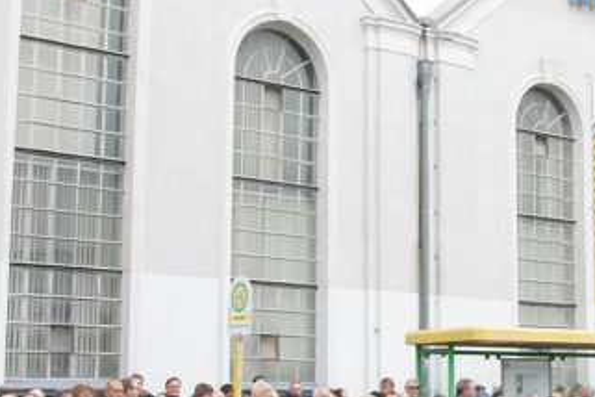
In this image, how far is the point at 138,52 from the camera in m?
17.7

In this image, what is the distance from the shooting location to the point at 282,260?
18.9m

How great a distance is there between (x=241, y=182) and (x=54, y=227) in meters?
3.16

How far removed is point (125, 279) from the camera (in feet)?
56.5

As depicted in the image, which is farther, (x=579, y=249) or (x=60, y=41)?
(x=579, y=249)

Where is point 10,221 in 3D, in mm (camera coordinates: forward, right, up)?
(16413, -3947, -331)

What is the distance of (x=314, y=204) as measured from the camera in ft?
63.7

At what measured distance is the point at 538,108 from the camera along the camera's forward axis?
22441 millimetres

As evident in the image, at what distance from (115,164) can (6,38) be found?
2.36 m

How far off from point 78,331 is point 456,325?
21.3 ft

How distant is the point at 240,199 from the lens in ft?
61.0

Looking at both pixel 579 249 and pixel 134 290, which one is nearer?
pixel 134 290

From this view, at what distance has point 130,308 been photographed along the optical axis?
16998mm

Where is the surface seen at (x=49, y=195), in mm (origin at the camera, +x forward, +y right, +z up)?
(16999, -3540, 30)

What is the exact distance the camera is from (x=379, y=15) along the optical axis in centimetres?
2019

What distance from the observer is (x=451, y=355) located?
1504cm

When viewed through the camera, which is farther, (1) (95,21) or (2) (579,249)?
(2) (579,249)

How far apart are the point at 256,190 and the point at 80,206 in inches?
117

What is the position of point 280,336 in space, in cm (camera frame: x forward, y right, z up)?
(1870, -27, -223)

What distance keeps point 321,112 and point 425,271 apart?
3.21 m

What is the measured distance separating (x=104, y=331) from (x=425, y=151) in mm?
6389
